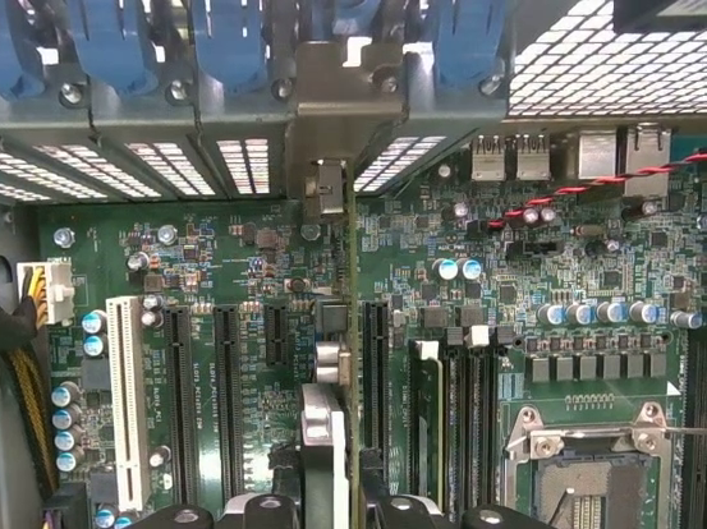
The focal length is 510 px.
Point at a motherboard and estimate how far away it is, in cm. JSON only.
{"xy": [523, 341], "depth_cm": 21.5}
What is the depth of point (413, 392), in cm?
21.2
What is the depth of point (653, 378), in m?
0.22
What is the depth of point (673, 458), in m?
0.22
